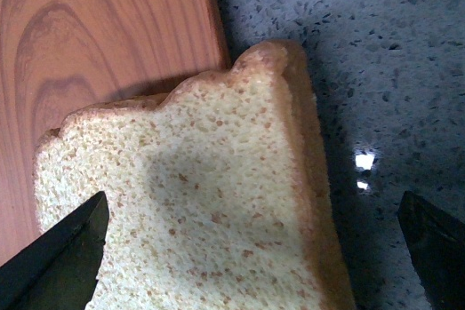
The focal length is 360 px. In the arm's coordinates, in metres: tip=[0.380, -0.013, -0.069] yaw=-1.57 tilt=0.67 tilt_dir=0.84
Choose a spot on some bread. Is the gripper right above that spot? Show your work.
Bread: pixel (210, 170)
Spot straight below the gripper: (245, 200)
Error right in the picture: about -0.010 m
Error up in the picture: about 0.009 m
Picture right, in the arm's axes = (cos(yaw), sin(yaw)) = (cos(-1.57), sin(-1.57)) = (0.001, -1.000)
Picture up, in the arm's axes = (-sin(yaw), cos(yaw)) = (1.000, 0.001)
Move = error right * picture right + error up * picture up = -0.010 * (0.001, -1.000) + 0.009 * (1.000, 0.001) = (0.009, 0.010) m
New position = tip + move = (0.380, -0.013) + (0.009, 0.010) = (0.389, -0.003) m
Distance to move = sqrt(0.009^2 + 0.010^2) = 0.013 m
Lined up (within 0.02 m)? 0.013 < 0.02, so yes
